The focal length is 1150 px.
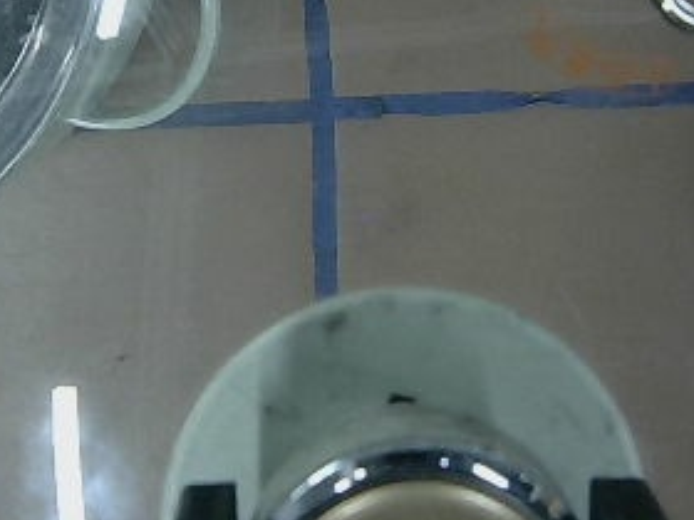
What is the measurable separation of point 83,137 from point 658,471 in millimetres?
296

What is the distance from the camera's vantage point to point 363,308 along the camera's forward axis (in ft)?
0.535

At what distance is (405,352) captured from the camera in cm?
16.0

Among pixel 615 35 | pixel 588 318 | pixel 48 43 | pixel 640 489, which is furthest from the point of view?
pixel 588 318

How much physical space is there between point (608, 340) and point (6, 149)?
283 millimetres

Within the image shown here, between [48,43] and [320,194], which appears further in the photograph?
[320,194]

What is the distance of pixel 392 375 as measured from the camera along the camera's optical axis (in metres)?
0.159

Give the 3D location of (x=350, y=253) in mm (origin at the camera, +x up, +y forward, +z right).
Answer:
(3, 499, 2)

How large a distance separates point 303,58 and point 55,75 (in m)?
0.147

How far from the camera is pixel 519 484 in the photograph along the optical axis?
0.145m

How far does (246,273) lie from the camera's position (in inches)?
19.69

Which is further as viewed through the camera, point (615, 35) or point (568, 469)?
point (615, 35)

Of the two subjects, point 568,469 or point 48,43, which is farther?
point 48,43

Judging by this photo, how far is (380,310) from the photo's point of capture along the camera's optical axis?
16.3 centimetres

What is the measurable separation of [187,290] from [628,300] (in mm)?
192

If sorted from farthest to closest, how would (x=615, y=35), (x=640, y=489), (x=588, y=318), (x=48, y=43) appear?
(x=588, y=318) → (x=615, y=35) → (x=48, y=43) → (x=640, y=489)

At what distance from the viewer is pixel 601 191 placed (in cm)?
49.3

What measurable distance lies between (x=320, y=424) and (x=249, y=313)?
35.1 cm

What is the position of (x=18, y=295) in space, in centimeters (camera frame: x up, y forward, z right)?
(-1.5, 50.1, -14.2)

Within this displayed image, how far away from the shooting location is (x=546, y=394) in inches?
6.47

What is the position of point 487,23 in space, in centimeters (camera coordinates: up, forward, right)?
(9.7, 46.8, 5.8)

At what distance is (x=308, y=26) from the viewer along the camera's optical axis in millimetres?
466

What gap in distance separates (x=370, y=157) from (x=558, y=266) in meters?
0.095
